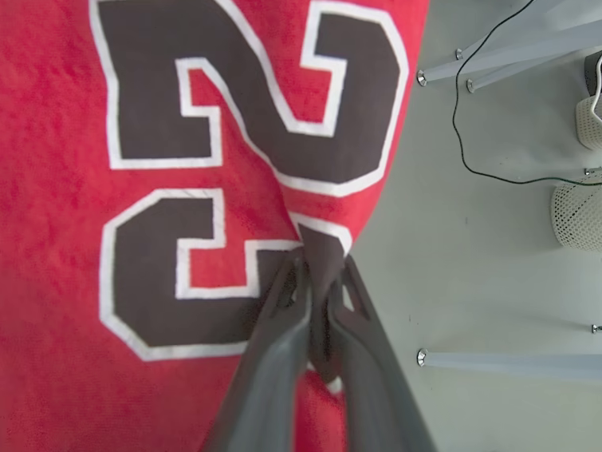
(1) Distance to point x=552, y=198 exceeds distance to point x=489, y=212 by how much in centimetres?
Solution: Roughly 22.6 cm.
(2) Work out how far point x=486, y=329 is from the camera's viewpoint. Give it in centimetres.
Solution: 112.1 cm from the camera.
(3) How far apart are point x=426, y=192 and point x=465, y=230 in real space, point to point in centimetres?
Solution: Around 18.5 cm.
